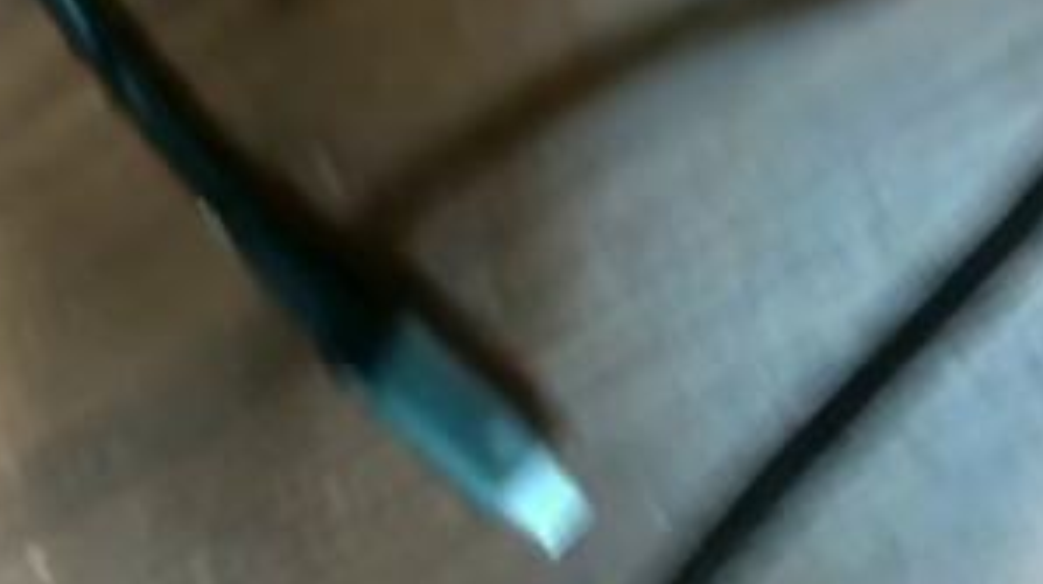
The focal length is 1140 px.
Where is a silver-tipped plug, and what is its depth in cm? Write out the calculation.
Pixel: (467, 428)
Opposite edges: (448, 475), (514, 402)
Span in pixels = sqrt((514 - 448)^2 + (475 - 402)^2) = 98 px
Real span: about 1.1 cm
Depth = focal length * real span / span in pixels = 1140 * 1.1 / 98 = 12.8 cm
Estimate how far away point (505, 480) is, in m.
0.124
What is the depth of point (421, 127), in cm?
10.5
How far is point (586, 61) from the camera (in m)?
0.100
